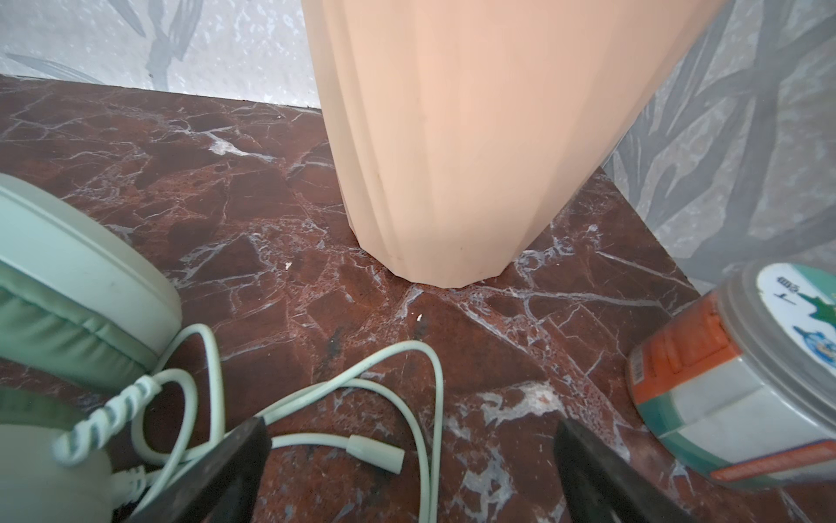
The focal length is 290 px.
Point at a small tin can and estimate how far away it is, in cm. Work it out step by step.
Pixel: (733, 376)
Endpoints: (731, 276), (731, 486)
Span in pixels = 486 - 276 = 210 px
Physical span ≈ 10.4 cm
Distance = focal length · physical span / span in pixels = 290 · 10.4 / 210 = 14.4 cm
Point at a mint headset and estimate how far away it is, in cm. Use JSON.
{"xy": [91, 314], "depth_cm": 10.4}
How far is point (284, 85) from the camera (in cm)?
38.5
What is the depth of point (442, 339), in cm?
19.4
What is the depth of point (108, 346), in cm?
10.9
